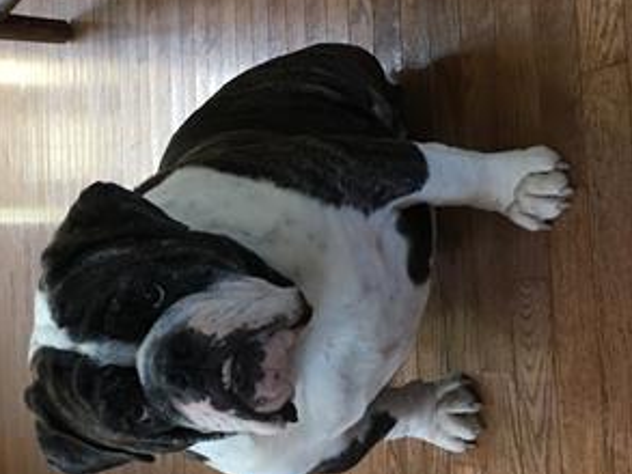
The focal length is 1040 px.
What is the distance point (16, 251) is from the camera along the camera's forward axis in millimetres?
3611

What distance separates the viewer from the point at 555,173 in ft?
4.87

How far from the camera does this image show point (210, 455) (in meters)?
1.34

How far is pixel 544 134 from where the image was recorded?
5.28 ft

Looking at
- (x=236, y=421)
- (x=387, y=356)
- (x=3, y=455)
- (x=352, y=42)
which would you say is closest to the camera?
(x=236, y=421)

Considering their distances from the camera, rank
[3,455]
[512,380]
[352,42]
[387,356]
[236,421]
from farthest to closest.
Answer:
[3,455], [352,42], [512,380], [387,356], [236,421]

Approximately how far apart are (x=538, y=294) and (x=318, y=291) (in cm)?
48

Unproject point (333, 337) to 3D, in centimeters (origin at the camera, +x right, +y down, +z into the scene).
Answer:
(2, 12, 129)

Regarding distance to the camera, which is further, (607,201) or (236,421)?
(607,201)

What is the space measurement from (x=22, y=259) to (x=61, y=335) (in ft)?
8.31

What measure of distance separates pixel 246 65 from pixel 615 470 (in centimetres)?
122

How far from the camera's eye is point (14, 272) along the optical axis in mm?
3626

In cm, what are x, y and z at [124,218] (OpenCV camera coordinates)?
(-21, -2, 112)

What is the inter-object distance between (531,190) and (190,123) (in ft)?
1.74

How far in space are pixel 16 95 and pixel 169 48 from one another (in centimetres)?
126

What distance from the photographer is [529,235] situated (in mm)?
1635

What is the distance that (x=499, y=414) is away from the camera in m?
1.71

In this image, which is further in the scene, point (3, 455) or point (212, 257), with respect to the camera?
point (3, 455)

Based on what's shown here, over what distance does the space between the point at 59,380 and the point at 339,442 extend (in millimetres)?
466

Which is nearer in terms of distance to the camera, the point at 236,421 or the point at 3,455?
the point at 236,421

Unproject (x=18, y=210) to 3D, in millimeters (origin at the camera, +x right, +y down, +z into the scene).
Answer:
(-1061, -96, 3632)

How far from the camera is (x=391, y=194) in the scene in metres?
1.38

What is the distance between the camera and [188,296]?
42.3 inches
